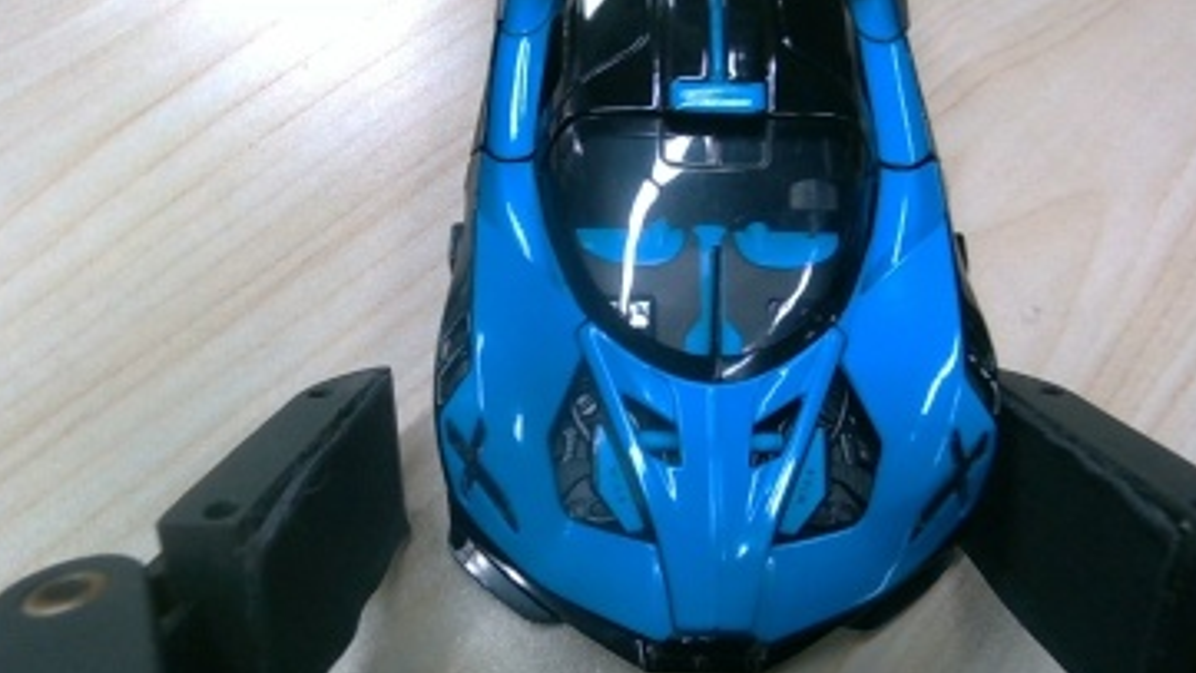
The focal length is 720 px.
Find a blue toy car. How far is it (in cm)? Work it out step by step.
Position in the image: (717, 379)
Endpoints: (445, 318), (978, 318)
Span in pixels = 978 - 445 = 533 px
Physical span ~ 6.1 cm
Depth = focal length * physical span / span in pixels = 720 * 6.1 / 533 = 8.2 cm
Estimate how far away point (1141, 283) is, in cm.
11.9
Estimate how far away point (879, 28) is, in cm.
9.2
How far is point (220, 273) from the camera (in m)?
0.12
